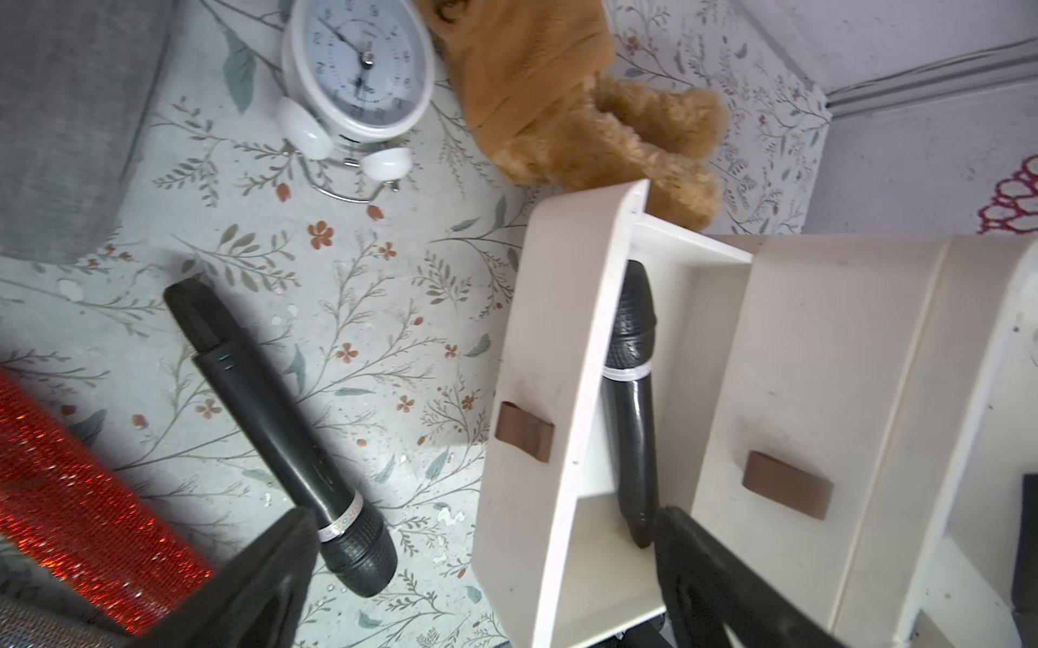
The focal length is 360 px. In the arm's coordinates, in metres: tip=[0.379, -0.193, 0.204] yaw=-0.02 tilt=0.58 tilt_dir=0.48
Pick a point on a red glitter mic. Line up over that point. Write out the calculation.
Red glitter mic: at (77, 520)
Spot straight below the gripper: (356, 344)
Error right in the picture ≈ -0.143 m
Error up in the picture ≈ -0.060 m
Picture right, in the arm's axes = (cos(yaw), sin(yaw)) = (cos(-0.02), sin(-0.02)) = (1.000, -0.020)
Picture up, in the arm's axes = (-sin(yaw), cos(yaw)) = (0.020, 1.000)
Move = error right * picture right + error up * picture up = -0.143 * (1.000, -0.020) + (-0.060) * (0.020, 1.000) = (-0.144, -0.057) m
Target = tip + move = (0.379, -0.193) + (-0.144, -0.057) = (0.235, -0.250) m
Distance to move = sqrt((-0.144)^2 + (-0.057)^2) = 0.155 m
Lined up before moving (within 0.02 m)? 0.155 >= 0.02, so no
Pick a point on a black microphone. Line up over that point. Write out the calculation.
Black microphone: at (358, 549)
Spot straight below the gripper: (356, 344)
Error right in the picture ≈ -0.013 m
Error up in the picture ≈ -0.135 m
Picture right, in the arm's axes = (cos(yaw), sin(yaw)) = (cos(-0.02), sin(-0.02)) = (1.000, -0.020)
Picture up, in the arm's axes = (-sin(yaw), cos(yaw)) = (0.020, 1.000)
Move = error right * picture right + error up * picture up = -0.013 * (1.000, -0.020) + (-0.135) * (0.020, 1.000) = (-0.016, -0.135) m
Target = tip + move = (0.379, -0.193) + (-0.016, -0.135) = (0.363, -0.328) m
Distance to move = sqrt((-0.016)^2 + (-0.135)^2) = 0.136 m
Lined up before moving (within 0.02 m)? 0.136 >= 0.02, so no
